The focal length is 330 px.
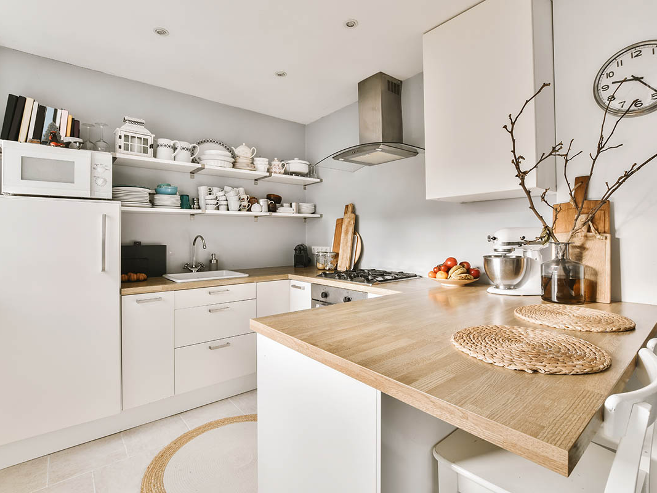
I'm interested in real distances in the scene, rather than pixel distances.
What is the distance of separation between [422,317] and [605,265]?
3.15 feet

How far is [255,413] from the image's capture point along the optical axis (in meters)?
2.37

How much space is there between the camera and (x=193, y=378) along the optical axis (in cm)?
239

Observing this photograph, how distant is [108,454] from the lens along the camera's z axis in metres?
1.93

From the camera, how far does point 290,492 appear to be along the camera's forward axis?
1.06 m

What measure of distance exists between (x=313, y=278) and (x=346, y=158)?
969 mm

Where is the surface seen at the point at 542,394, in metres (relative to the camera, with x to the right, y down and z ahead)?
(0.41, 0.28, 0.64)

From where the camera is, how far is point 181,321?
2.32 metres

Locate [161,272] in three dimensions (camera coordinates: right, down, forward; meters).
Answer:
(-1.40, 0.21, 2.75)

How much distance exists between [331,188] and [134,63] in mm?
1905

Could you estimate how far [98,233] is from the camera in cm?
204

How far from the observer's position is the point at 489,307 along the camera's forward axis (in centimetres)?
141

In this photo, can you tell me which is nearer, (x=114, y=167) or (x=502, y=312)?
(x=502, y=312)

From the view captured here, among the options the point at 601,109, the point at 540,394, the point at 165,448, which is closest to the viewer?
the point at 540,394

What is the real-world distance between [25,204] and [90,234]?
333 mm

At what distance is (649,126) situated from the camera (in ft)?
4.82

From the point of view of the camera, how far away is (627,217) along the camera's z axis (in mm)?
1535

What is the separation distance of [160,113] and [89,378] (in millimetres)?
2096

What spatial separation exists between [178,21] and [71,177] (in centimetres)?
114

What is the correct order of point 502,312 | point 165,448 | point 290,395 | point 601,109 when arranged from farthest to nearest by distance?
point 165,448, point 601,109, point 502,312, point 290,395

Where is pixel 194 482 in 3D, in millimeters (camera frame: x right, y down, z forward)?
(-690, 1217, 1699)

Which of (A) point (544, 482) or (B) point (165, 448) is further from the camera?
(B) point (165, 448)

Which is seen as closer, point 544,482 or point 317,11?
point 544,482
